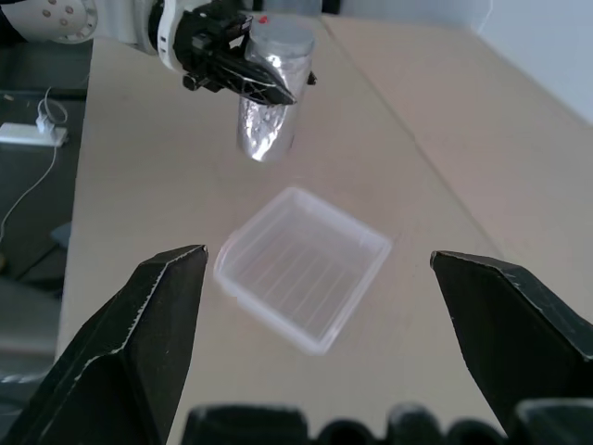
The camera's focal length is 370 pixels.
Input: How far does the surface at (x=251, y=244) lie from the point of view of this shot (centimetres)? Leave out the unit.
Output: 32.4
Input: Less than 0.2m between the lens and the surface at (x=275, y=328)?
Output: no
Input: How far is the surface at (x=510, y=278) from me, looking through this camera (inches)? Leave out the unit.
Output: 2.8
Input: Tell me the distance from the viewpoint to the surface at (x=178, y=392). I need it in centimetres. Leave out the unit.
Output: 7.7
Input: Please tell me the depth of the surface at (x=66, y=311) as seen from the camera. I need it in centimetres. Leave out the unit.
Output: 25.3
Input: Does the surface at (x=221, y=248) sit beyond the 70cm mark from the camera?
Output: no
